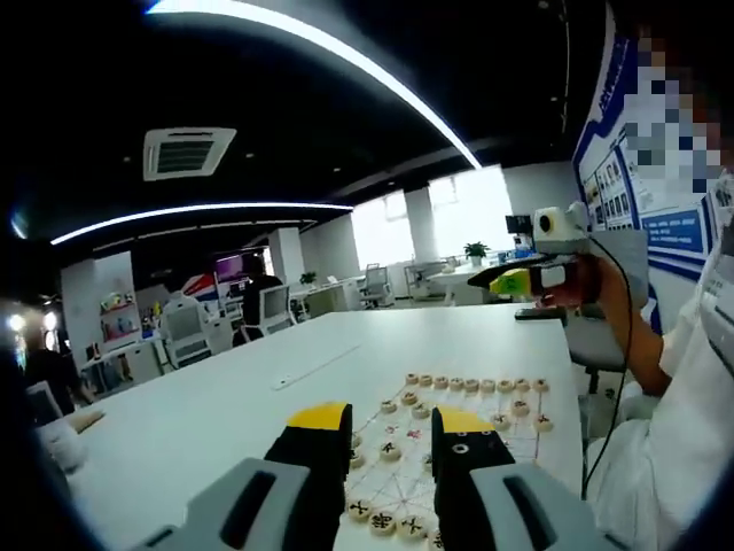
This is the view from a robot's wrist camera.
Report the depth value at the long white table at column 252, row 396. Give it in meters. That's 0.46 m.
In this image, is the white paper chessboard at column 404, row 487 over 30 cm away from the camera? No.
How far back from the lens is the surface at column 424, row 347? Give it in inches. Around 25 in.
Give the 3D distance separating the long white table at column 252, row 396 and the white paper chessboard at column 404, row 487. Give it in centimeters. I'd say 42 cm.
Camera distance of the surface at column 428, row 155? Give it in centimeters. Close to 380 cm.
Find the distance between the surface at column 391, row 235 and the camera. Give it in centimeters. The surface at column 391, row 235 sits about 545 cm away.
